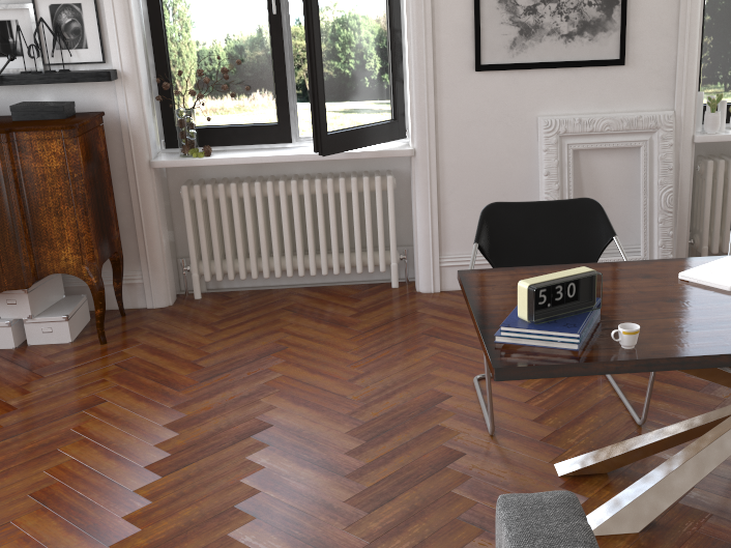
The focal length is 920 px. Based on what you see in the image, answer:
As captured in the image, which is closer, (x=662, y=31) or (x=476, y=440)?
(x=476, y=440)

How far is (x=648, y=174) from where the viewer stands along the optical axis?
5477 mm

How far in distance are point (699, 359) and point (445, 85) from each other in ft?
10.3

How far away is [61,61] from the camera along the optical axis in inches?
210

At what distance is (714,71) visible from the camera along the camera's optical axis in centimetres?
567

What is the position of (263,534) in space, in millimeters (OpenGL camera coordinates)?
(-359, -917, -3236)

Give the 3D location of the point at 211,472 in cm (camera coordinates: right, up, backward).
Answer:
(-61, -80, -369)

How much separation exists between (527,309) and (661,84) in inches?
125

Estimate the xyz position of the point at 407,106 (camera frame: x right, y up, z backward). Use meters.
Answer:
(0.26, 1.03, -5.71)

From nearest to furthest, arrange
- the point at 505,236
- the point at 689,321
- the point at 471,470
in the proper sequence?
1. the point at 689,321
2. the point at 471,470
3. the point at 505,236

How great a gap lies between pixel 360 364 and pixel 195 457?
1.14 metres

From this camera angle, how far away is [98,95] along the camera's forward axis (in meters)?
5.42

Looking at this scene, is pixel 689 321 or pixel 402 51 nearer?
pixel 689 321

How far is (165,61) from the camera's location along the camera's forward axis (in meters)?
5.62

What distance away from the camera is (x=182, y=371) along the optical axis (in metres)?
4.74

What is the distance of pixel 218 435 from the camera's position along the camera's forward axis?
4.01m

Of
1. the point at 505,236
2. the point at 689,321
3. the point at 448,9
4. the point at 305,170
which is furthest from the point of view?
the point at 305,170

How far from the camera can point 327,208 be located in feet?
19.7

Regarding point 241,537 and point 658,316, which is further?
point 241,537

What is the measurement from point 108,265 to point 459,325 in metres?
2.19

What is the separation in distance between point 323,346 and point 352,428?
102 centimetres

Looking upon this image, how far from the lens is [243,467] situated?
3.72 meters

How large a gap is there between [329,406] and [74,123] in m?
2.02
